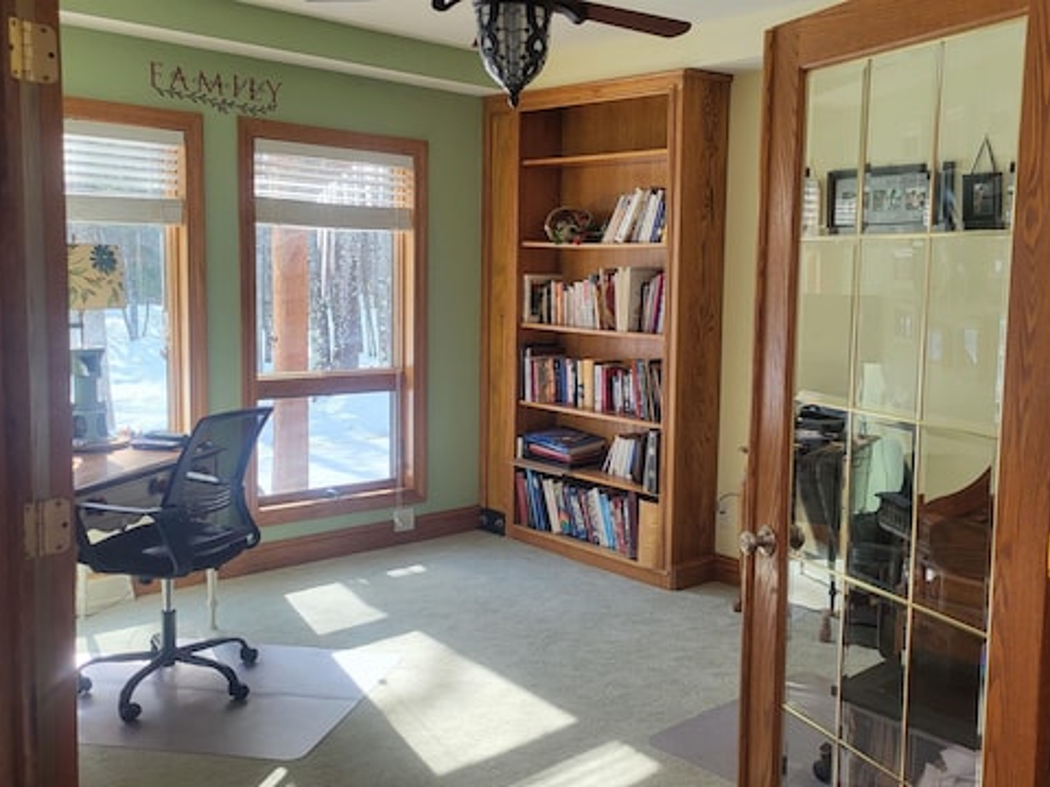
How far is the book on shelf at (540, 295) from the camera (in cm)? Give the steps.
Opposite edges: (540, 274), (540, 323)
Real size ≈ 26.9 cm
Apparent size = 323 − 274 = 49 px
Focal length ≈ 1030 px
Depth = focal length × real size ÷ apparent size = 1030 × 26.9 ÷ 49 = 565.4 cm
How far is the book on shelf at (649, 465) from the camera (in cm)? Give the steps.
Opposite edges: (655, 430), (649, 494)
Real size ≈ 31.2 cm
Apparent size = √((655 − 649)² + (494 − 430)²) = 64 px
Depth = focal length × real size ÷ apparent size = 1030 × 31.2 ÷ 64 = 502.1 cm
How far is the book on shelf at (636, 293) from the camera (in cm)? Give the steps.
Opposite edges: (638, 267), (638, 331)
Real size ≈ 31.6 cm
Apparent size = 331 − 267 = 64 px
Depth = focal length × real size ÷ apparent size = 1030 × 31.6 ÷ 64 = 508.6 cm
